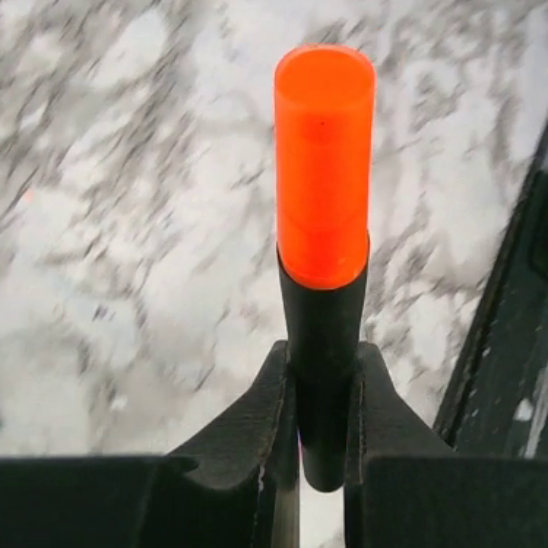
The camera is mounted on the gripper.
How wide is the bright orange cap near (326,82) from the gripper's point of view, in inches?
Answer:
0.6 in
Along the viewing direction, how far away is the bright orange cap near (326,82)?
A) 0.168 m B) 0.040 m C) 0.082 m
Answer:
C
